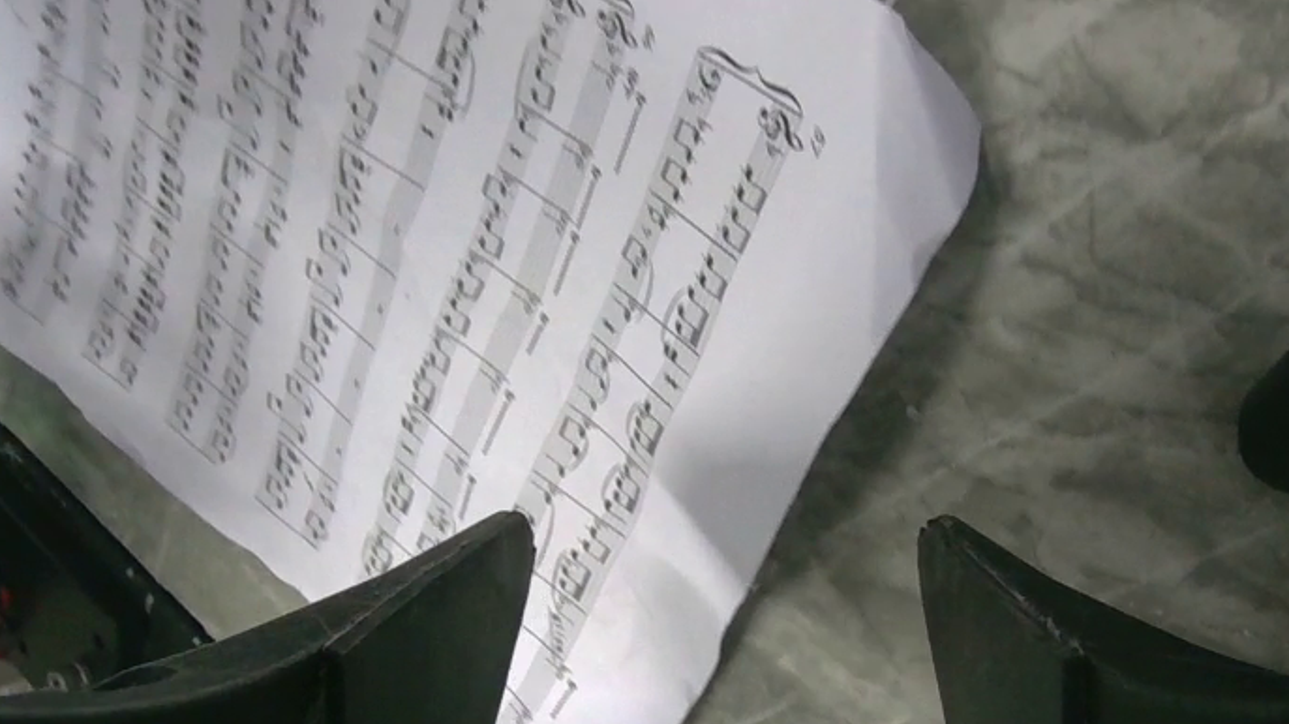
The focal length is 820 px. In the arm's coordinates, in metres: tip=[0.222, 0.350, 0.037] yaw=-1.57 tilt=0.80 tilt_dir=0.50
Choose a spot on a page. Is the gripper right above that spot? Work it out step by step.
Page: at (451, 254)
Spot straight below the gripper: (773, 502)
Error right in the picture ≈ -0.085 m
Error up in the picture ≈ 0.052 m
Picture right, in the arm's axes = (cos(yaw), sin(yaw)) = (cos(-1.57), sin(-1.57)) = (0.001, -1.000)
Picture up, in the arm's axes = (-sin(yaw), cos(yaw)) = (1.000, 0.001)
Move = error right × picture right + error up × picture up = -0.085 × (0.001, -1.000) + 0.052 × (1.000, 0.001) = (0.052, 0.085) m
Target = tip + move = (0.222, 0.350) + (0.052, 0.085) = (0.274, 0.435) m
Distance to move = √(0.052² + 0.085²) = 0.100 m
Lined up (within 0.02 m)? 0.100 ≥ 0.02, so no
